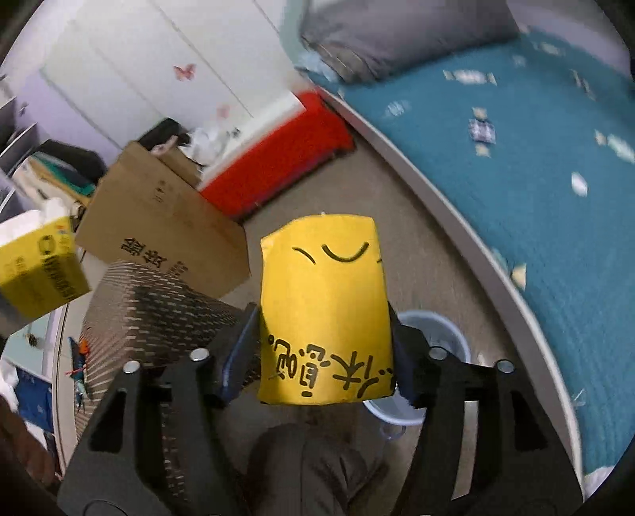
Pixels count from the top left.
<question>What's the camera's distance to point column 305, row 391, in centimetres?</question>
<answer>8.1</answer>
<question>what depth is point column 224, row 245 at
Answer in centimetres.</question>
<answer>110.6</answer>
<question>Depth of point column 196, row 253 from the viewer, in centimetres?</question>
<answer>97.9</answer>
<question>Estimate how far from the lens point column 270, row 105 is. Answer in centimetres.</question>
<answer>119.9</answer>
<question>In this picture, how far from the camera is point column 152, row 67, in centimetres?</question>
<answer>82.4</answer>
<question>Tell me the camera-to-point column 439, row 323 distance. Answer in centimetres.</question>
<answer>44.8</answer>
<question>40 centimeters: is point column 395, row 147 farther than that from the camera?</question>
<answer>yes</answer>
